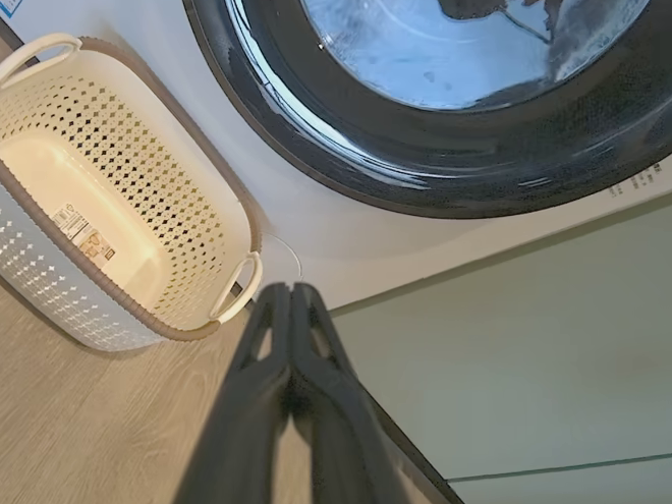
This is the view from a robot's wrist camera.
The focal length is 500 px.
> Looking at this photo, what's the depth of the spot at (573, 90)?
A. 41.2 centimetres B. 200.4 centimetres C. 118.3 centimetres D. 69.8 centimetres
A. 41.2 centimetres
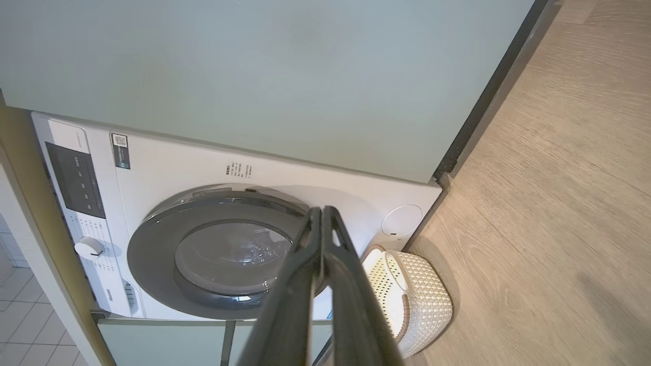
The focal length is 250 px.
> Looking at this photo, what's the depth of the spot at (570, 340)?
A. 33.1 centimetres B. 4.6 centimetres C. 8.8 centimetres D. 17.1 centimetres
A. 33.1 centimetres
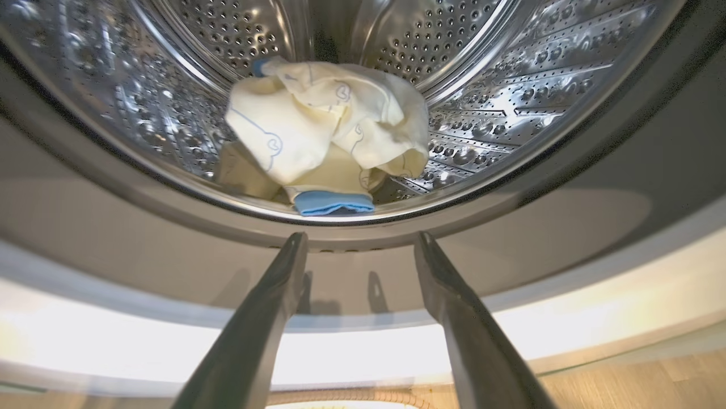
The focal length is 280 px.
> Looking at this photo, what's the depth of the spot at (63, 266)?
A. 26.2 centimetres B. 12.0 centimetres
B. 12.0 centimetres
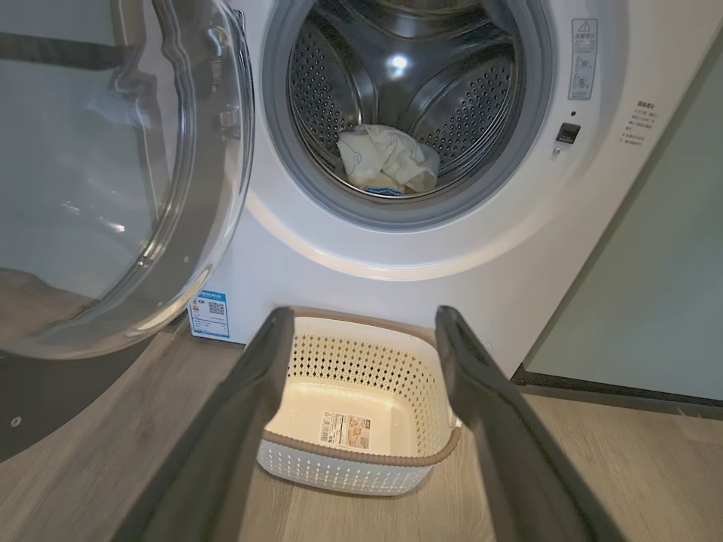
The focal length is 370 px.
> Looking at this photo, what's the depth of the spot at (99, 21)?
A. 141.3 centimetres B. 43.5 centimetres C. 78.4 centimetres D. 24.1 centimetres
D. 24.1 centimetres
